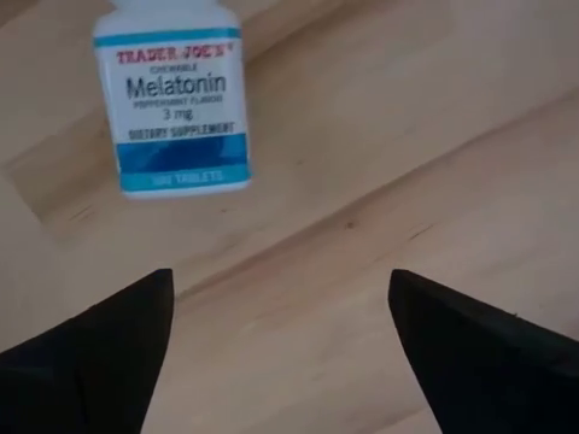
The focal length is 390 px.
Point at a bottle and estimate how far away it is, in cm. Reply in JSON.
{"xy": [168, 41], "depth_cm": 12.2}
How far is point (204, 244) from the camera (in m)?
0.186
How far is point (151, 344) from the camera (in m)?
0.086
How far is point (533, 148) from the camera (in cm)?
18.2
